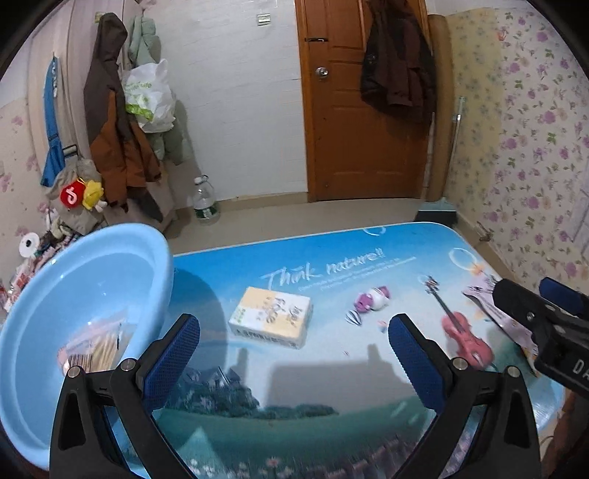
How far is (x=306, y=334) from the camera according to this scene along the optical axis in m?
0.195

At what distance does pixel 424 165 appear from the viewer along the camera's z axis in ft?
4.698

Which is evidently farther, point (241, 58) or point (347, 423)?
point (241, 58)

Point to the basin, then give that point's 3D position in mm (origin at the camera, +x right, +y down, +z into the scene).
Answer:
(110, 265), at (-210, 19, 196)

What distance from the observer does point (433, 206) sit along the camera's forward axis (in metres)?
1.218

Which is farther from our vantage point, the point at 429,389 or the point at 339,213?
the point at 339,213

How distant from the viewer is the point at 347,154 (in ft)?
4.580

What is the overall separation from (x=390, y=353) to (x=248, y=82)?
57.68 inches

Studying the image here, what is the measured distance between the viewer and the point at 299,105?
118.9cm

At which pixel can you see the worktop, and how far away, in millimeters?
(331, 372), 163 millimeters

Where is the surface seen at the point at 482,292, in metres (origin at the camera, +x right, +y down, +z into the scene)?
(0.226, 0.051, 0.196)

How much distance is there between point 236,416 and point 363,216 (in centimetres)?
142.7

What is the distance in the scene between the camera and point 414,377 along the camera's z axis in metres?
0.074

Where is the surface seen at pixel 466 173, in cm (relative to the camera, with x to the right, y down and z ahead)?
(110.6, -48.8, 107.9)

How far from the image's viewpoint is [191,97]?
42.50 inches

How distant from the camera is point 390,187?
1.549m

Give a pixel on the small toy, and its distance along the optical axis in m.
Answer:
(372, 297), 0.202 m

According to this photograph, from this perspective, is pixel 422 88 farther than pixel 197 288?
Yes

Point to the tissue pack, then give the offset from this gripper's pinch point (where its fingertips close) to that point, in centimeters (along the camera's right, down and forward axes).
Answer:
[271,317], offset (-1.9, 2.3, 5.6)

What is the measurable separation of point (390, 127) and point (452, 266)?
4.569ft

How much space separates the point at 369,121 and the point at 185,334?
154.7 cm
